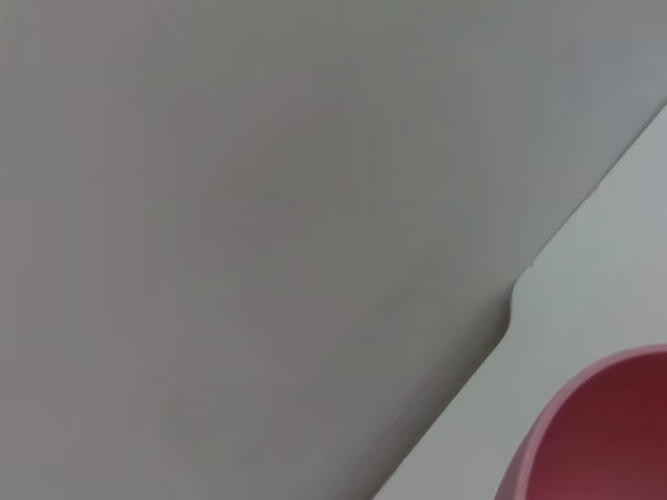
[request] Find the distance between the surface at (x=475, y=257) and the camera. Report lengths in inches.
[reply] I'd say 18.7 in.
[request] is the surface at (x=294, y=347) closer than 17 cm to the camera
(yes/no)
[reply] no
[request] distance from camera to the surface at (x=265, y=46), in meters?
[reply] About 0.318 m.
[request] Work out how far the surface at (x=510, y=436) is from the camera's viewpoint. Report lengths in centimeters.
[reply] 41.3 cm from the camera.
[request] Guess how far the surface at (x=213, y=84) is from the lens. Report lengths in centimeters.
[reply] Its depth is about 30.5 cm.
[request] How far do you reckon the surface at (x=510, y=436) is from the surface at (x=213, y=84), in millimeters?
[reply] It's about 286 mm.
